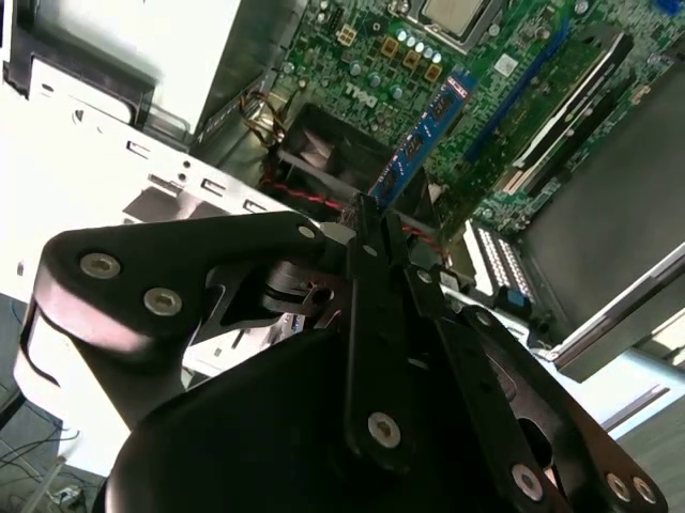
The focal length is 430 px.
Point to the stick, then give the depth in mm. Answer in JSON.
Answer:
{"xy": [428, 128], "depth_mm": 154}

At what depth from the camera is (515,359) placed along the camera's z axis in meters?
0.109

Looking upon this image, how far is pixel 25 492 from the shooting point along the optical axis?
241.4 centimetres

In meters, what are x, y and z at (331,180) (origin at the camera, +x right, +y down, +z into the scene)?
(-0.005, -0.036, 0.210)

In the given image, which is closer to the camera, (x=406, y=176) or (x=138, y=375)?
(x=138, y=375)

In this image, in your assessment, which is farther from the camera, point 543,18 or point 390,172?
point 543,18

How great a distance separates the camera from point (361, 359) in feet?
0.255

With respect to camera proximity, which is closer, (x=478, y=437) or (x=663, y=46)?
(x=478, y=437)

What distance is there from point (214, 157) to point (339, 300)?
164 millimetres

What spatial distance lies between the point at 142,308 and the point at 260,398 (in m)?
0.025

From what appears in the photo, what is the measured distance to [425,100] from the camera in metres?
0.321

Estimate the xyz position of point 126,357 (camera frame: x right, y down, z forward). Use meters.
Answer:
(-0.036, 0.018, 0.072)

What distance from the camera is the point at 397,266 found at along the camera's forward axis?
13.2 cm

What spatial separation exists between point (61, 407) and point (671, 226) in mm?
293

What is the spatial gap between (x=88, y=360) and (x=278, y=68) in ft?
0.979

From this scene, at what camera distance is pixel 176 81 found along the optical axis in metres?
0.190

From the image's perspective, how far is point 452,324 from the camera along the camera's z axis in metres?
0.103

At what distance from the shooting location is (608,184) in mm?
302

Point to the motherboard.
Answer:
[483, 96]
